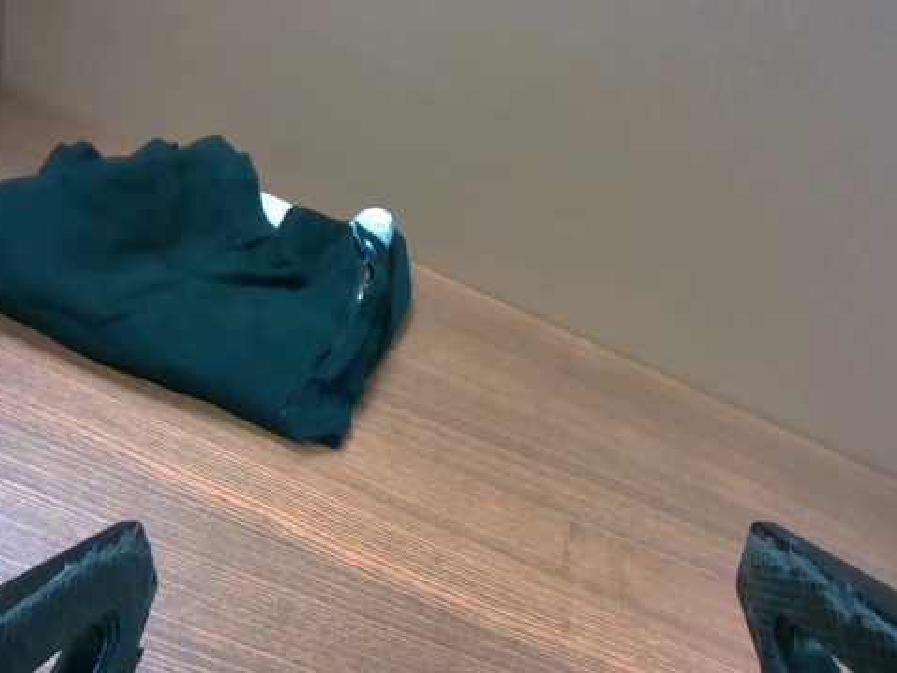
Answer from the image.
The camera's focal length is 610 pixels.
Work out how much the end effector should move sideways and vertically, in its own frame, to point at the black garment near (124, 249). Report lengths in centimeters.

Go 20.2 centimeters to the left and 4.3 centimeters down.

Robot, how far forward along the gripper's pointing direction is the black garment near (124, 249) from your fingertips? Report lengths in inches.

Estimated 11.3 inches.

